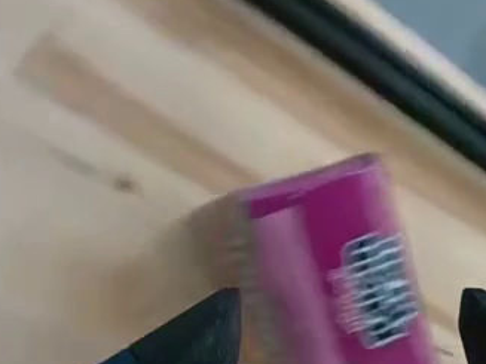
To be level with the pink box at [329, 274], the gripper must still advance 0.02m.
